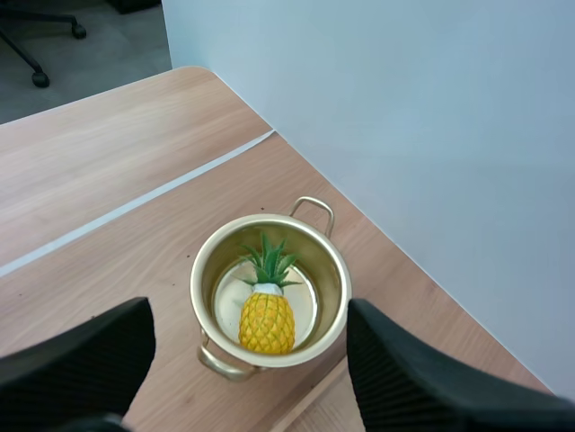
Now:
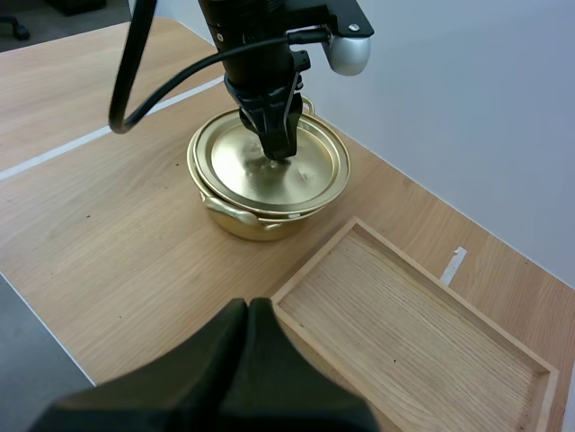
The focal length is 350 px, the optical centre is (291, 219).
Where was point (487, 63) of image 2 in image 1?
[533, 204]
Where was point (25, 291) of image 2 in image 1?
hidden
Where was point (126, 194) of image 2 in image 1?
[133, 291]
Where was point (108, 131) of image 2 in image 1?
[124, 212]
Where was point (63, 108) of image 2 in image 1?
[85, 181]
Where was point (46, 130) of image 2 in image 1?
[65, 209]
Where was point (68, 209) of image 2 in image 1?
[75, 307]
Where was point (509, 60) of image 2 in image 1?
[560, 209]
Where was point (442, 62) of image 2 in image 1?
[482, 187]
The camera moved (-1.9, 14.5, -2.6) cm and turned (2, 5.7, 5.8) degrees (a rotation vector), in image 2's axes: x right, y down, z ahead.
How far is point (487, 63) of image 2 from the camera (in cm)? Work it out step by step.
Match in image 1: (533, 204)
Lens distortion: small
With the camera's turn undone = (533, 204) rotated by (-2, -5.7, -5.8) degrees = (482, 196)
Shift in y = 196 - 63 = 133 px
Pixels from centre = 196 - 219 = -23 px
Depth = (focal length * move down - pixels from centre * move ahead) / shift = (350 * 14.5 - (-23) * (-2.6)) / 133 = (5075 - 59.8) / 133 = 5015.2 / 133 = 37.7 cm
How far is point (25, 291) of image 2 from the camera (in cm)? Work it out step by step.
Match in image 1: hidden, so can't triangulate
Depth by eye ≈ 31.7 cm
